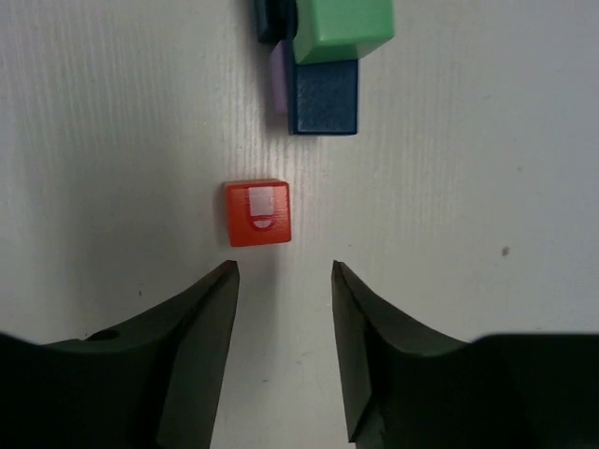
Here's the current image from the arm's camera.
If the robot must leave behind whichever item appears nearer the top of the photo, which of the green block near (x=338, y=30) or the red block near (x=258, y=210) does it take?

the red block

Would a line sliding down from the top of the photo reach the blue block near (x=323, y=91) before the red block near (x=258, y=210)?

yes

